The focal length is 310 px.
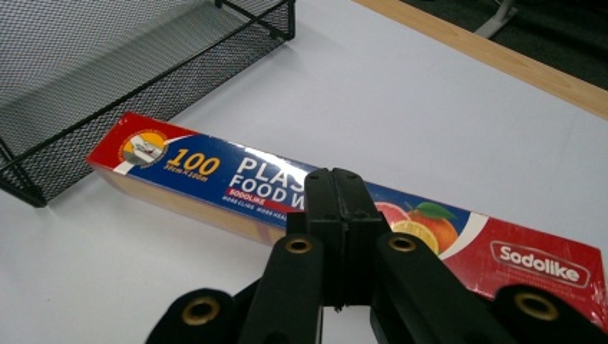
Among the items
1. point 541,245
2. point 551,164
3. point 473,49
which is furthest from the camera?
point 473,49

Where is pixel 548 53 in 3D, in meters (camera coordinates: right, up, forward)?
(1.067, 0.518, 1.340)

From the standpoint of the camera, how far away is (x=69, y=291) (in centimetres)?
22.9

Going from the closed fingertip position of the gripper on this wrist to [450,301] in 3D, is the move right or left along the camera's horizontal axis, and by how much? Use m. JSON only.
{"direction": "right", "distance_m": 0.017}

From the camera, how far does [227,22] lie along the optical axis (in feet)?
1.305

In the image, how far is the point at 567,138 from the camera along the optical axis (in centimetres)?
29.8

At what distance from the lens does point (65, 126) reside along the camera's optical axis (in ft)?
1.028

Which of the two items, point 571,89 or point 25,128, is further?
point 571,89

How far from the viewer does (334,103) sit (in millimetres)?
325

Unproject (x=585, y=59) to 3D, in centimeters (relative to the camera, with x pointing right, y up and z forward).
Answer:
(120.6, 48.4, 131.9)

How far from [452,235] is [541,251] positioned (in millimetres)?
51

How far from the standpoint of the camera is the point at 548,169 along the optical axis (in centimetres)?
28.2

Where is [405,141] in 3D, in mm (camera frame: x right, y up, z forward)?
(99, 31, 300)

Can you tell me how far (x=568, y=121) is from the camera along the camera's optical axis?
0.308 meters

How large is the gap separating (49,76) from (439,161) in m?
0.431

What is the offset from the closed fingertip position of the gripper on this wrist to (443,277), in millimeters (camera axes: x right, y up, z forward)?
(18, -12, -52)

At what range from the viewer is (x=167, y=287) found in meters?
0.231

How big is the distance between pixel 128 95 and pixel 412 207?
0.234 meters

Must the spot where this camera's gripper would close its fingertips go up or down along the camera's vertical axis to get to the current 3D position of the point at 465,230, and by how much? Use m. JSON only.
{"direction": "down", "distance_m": 0.027}

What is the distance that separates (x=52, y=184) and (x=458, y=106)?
380mm

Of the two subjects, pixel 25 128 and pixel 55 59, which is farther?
pixel 55 59

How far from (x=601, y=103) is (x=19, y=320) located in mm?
573

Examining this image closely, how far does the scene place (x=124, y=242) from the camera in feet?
0.815

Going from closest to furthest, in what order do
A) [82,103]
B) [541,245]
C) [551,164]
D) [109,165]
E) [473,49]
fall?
1. [541,245]
2. [109,165]
3. [551,164]
4. [82,103]
5. [473,49]

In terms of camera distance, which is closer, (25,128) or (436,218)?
(436,218)

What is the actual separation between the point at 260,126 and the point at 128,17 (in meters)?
0.266

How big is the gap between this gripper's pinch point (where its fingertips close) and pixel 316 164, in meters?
0.176
